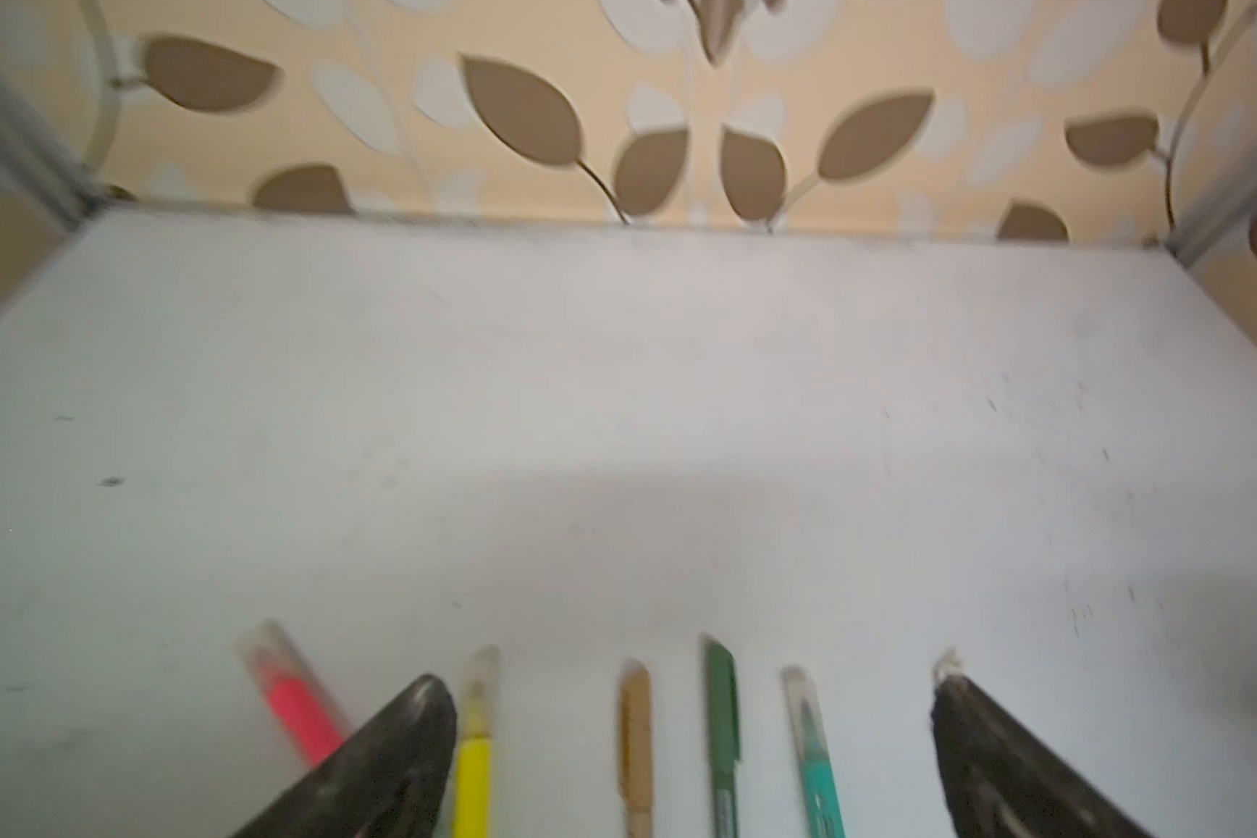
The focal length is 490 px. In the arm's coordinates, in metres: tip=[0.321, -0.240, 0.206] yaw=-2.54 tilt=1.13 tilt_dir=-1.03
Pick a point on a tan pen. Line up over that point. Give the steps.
Tan pen: pixel (637, 747)
Going straight down, the gripper lands at: (641, 776)
Offset right in the image ≈ -0.003 m
Offset up in the image ≈ 0.012 m
Image right, in the arm's axes = (cos(yaw), sin(yaw)) = (cos(-2.54), sin(-2.54)) = (-0.824, -0.566)
Image up, in the arm's axes = (-sin(yaw), cos(yaw)) = (0.566, -0.824)
Move = offset right × image right + offset up × image up = -0.003 × (-0.824, -0.566) + 0.012 × (0.566, -0.824) = (0.009, -0.008) m
New position = tip + move = (0.321, -0.240) + (0.009, -0.008) = (0.330, -0.248) m
Distance to move = √(0.009² + (-0.008)²) = 0.012 m
Lined up before moving (within 0.02 m)? 0.012 < 0.02, so yes
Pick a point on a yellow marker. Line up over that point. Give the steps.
Yellow marker: pixel (473, 776)
Going straight down, the gripper lands at: (641, 776)
Offset right in the image ≈ -0.081 m
Offset up in the image ≈ 0.000 m
Image right, in the arm's axes = (cos(yaw), sin(yaw)) = (cos(-2.54), sin(-2.54)) = (-0.824, -0.566)
Image up, in the arm's axes = (-sin(yaw), cos(yaw)) = (0.566, -0.824)
Move = offset right × image right + offset up × image up = -0.081 × (-0.824, -0.566) + 0.000 × (0.566, -0.824) = (0.067, 0.046) m
New position = tip + move = (0.321, -0.240) + (0.067, 0.046) = (0.388, -0.194) m
Distance to move = √(0.067² + 0.046²) = 0.081 m
Lined up before moving (within 0.02 m)? 0.081 ≥ 0.02, so no
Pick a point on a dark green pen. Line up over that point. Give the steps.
Dark green pen: pixel (723, 716)
Going straight down, the gripper lands at: (641, 776)
Offset right in the image ≈ 0.042 m
Offset up in the image ≈ 0.026 m
Image right, in the arm's axes = (cos(yaw), sin(yaw)) = (cos(-2.54), sin(-2.54)) = (-0.824, -0.566)
Image up, in the arm's axes = (-sin(yaw), cos(yaw)) = (0.566, -0.824)
Move = offset right × image right + offset up × image up = 0.042 × (-0.824, -0.566) + 0.026 × (0.566, -0.824) = (-0.020, -0.045) m
New position = tip + move = (0.321, -0.240) + (-0.020, -0.045) = (0.301, -0.285) m
Distance to move = √((-0.020)² + (-0.045)²) = 0.049 m
Lined up before moving (within 0.02 m)? 0.049 ≥ 0.02, so no
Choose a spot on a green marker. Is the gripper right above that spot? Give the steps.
Green marker: pixel (817, 763)
Going straight down, the gripper lands at: (641, 776)
Offset right in the image ≈ 0.094 m
Offset up in the image ≈ 0.007 m
Image right, in the arm's axes = (cos(yaw), sin(yaw)) = (cos(-2.54), sin(-2.54)) = (-0.824, -0.566)
Image up, in the arm's axes = (-sin(yaw), cos(yaw)) = (0.566, -0.824)
Move = offset right × image right + offset up × image up = 0.094 × (-0.824, -0.566) + 0.007 × (0.566, -0.824) = (-0.073, -0.059) m
New position = tip + move = (0.321, -0.240) + (-0.073, -0.059) = (0.248, -0.299) m
Distance to move = √((-0.073)² + (-0.059)²) = 0.094 m
Lined up (within 0.02 m)? 0.094 ≥ 0.02, so no
